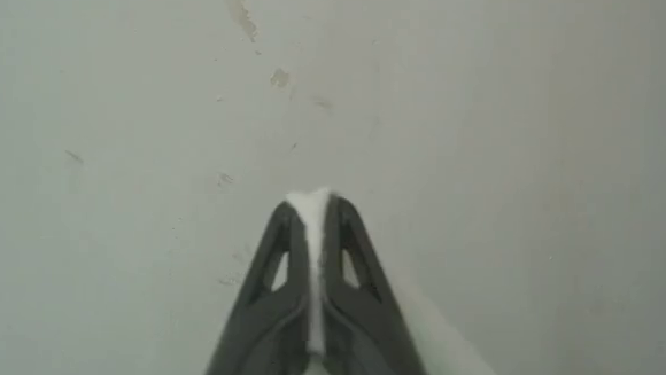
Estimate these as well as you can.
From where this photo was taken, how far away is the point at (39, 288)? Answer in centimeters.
44.0 centimeters

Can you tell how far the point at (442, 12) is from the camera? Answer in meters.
0.542 meters

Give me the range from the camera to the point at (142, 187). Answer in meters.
0.456 meters

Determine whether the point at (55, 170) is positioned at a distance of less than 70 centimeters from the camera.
Yes

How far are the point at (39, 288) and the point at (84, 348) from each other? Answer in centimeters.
6.0 centimeters

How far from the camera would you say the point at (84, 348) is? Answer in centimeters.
46.0 centimeters

